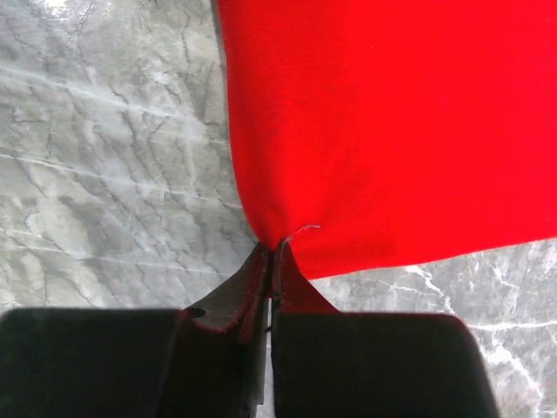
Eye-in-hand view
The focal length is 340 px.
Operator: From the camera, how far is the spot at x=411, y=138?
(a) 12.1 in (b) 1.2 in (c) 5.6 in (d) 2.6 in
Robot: (c)
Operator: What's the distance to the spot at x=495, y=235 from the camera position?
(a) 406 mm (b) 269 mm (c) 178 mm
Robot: (c)
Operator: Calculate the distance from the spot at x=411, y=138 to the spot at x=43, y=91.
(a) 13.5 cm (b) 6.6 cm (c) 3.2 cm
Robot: (a)
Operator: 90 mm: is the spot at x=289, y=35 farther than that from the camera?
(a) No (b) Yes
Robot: (b)
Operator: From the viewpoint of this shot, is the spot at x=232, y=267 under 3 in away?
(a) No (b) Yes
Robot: (a)
